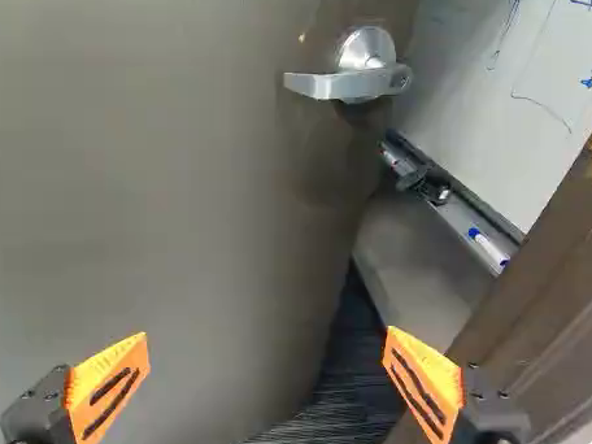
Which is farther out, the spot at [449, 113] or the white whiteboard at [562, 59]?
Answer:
the spot at [449, 113]
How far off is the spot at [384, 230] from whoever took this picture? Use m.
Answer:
1.468 metres
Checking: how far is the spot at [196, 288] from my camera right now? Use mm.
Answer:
467 millimetres
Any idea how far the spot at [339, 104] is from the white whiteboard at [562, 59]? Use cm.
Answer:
47.7 centimetres
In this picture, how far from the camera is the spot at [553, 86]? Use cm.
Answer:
64.7 centimetres
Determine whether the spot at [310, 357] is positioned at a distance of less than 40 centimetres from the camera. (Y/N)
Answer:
N
